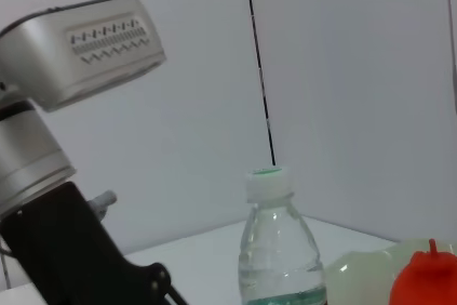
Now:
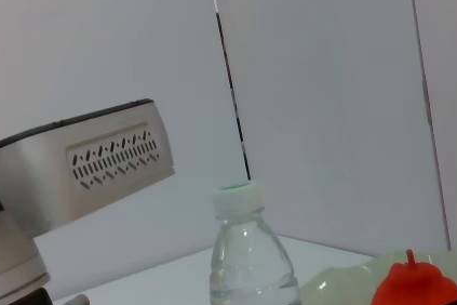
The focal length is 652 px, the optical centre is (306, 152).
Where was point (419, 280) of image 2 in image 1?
[440, 269]
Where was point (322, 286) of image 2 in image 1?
[343, 268]
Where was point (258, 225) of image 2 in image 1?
[288, 210]
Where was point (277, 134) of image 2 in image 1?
[303, 116]
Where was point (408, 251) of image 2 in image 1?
[431, 240]
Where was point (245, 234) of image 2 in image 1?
[275, 217]
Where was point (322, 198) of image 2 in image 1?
[346, 181]
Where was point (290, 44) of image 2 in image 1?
[321, 28]
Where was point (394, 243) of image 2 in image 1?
[416, 230]
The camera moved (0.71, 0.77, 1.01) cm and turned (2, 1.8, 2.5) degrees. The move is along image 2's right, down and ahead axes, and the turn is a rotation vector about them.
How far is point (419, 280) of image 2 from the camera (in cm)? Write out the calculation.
Same point in image 1: (440, 269)
Lens distortion: small
Without the rotation = (440, 269) rotated by (-2, -1.8, -2.5) degrees = (425, 286)
Shift in x = 425 - 419 = 6 px, too small to triangulate
Estimated depth ≈ 52.1 cm
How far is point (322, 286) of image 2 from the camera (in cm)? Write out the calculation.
Same point in image 1: (343, 268)
Lens distortion: small
Without the rotation = (343, 268) rotated by (-2, -1.8, -2.5) degrees = (328, 290)
Shift in x = 328 - 322 = 6 px, too small to triangulate
Estimated depth ≈ 58.3 cm
